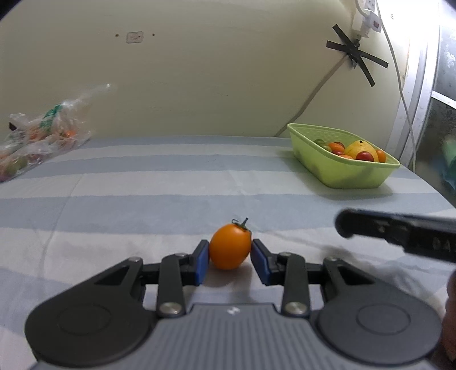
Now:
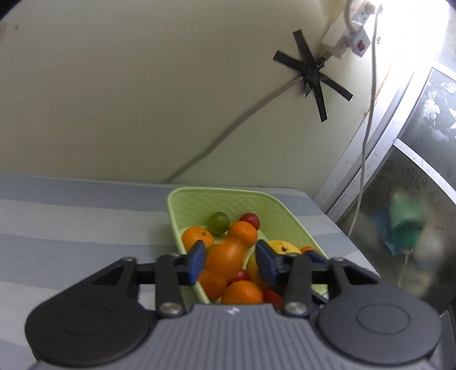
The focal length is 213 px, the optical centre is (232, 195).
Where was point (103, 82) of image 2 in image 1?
[228, 69]
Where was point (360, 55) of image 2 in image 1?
[379, 31]
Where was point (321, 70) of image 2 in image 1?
[359, 48]
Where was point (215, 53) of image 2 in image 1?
[291, 48]
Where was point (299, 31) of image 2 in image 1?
[336, 25]
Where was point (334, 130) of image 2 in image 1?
[383, 93]
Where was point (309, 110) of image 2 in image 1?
[360, 78]
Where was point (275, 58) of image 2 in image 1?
[327, 46]
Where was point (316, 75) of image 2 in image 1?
[357, 52]
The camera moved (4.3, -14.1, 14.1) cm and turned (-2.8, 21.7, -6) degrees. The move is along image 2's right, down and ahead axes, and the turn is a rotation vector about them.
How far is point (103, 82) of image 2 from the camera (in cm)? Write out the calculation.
In image 1: (228, 69)
Lens distortion: too large to triangulate
Depth ≈ 19.8 cm
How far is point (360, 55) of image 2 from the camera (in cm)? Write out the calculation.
In image 1: (379, 31)
Lens distortion: too large to triangulate
Depth ≈ 25.0 cm
